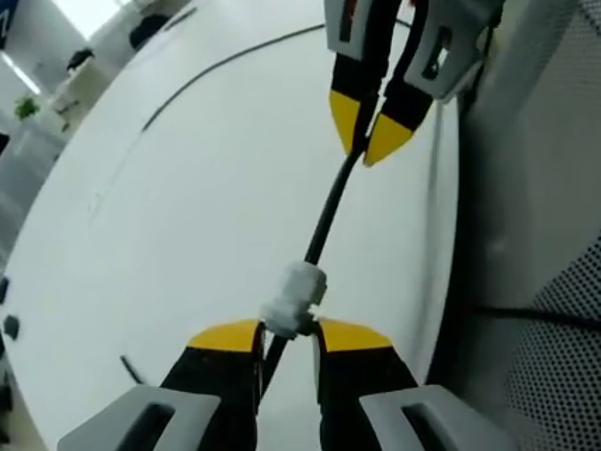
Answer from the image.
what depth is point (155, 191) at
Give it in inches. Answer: It's about 16.0 in away.
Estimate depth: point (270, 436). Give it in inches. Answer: Point (270, 436) sits about 7.9 in away.
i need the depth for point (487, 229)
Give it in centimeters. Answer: 20.3 cm, roughly.
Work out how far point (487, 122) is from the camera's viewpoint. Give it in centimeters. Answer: 22.2 cm or so.
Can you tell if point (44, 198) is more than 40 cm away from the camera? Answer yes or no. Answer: yes
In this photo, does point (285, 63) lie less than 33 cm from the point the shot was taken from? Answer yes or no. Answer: no
